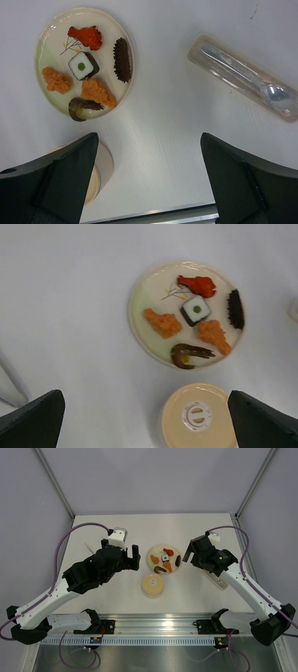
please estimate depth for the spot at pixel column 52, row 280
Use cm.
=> I'd estimate 52.2 centimetres.
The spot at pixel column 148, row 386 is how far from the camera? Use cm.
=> The spot at pixel column 148, row 386 sits about 46.5 centimetres away.
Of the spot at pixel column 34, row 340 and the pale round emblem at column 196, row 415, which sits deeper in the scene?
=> That's the spot at pixel column 34, row 340.
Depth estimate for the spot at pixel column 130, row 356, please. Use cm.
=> Approximately 48.2 centimetres.
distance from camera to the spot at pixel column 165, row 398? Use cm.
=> It's 46.1 centimetres away.
